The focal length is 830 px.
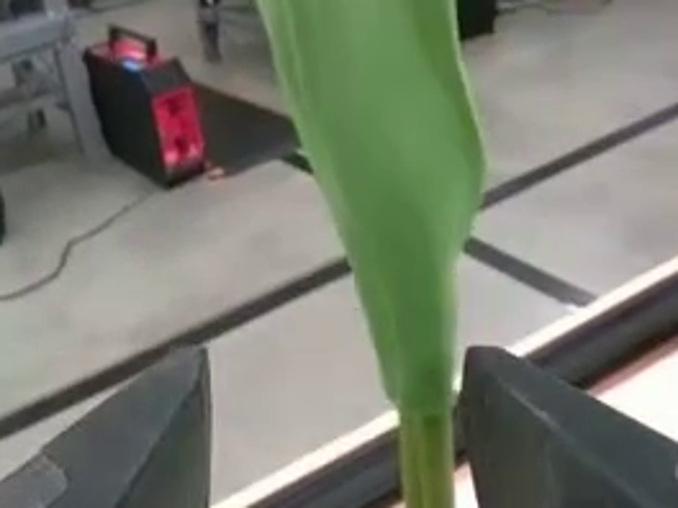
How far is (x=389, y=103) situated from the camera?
0.095m

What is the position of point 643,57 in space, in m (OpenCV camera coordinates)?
(1.147, -0.749, 3.268)

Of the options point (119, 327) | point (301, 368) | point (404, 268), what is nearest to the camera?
point (404, 268)

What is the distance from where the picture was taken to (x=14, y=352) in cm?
197.0

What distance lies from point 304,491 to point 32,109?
324.0 cm

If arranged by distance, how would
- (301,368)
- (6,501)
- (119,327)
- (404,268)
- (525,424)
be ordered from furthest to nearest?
1. (119,327)
2. (301,368)
3. (404,268)
4. (525,424)
5. (6,501)

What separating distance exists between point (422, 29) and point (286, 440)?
1.583 metres

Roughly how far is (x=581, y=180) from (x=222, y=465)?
141.4cm

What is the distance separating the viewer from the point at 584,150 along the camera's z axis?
2629 millimetres

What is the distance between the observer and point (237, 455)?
1.598 meters

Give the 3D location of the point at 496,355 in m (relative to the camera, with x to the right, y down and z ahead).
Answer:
(0.019, 0.012, 0.104)

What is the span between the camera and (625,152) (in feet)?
8.470

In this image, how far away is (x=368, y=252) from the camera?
0.107 m

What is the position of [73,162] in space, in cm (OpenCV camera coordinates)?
(-97.8, -33.4, 296.8)

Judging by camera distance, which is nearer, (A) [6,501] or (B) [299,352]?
(A) [6,501]

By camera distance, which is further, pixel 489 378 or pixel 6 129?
pixel 6 129

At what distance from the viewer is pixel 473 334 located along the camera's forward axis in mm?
1861

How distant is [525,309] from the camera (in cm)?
193.6

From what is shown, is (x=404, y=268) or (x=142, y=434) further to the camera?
(x=404, y=268)

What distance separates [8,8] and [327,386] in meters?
1.773

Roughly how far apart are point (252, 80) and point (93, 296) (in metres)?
1.605

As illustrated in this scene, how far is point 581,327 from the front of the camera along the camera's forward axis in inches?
15.80

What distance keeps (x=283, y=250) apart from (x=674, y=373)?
1.897 m
